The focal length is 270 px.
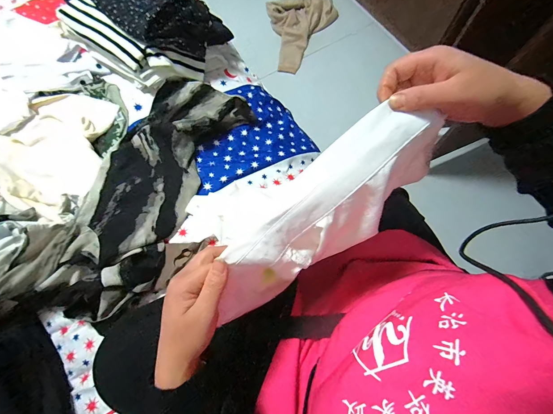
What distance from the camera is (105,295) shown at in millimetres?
454

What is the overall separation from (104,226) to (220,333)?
0.282m

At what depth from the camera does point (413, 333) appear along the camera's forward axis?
0.209 m

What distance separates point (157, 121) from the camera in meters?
0.588

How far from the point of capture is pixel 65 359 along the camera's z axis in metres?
0.486

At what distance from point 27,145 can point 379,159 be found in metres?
0.693

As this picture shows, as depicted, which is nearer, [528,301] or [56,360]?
[528,301]

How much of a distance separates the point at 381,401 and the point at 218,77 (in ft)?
2.449

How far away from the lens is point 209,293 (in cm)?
25.1

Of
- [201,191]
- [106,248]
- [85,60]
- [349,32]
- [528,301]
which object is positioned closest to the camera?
[528,301]

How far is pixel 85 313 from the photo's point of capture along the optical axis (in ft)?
1.522

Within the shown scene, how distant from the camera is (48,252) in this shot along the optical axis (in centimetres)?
44.0

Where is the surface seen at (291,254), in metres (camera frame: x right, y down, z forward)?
(0.015, 0.050, 0.280)

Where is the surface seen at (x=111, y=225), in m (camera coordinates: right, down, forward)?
(-0.288, 0.034, 0.481)

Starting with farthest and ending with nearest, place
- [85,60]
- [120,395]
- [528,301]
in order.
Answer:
[85,60] → [120,395] → [528,301]

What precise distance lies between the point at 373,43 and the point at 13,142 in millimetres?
1741

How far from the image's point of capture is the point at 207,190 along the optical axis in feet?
1.901

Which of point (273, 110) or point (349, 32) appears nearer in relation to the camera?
point (273, 110)

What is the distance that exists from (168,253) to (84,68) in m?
0.506

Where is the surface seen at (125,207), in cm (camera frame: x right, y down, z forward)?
(-27.5, 0.1, 50.2)

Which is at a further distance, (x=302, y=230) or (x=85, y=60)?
(x=85, y=60)

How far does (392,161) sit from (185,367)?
0.890 feet

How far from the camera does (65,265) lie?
0.456 m
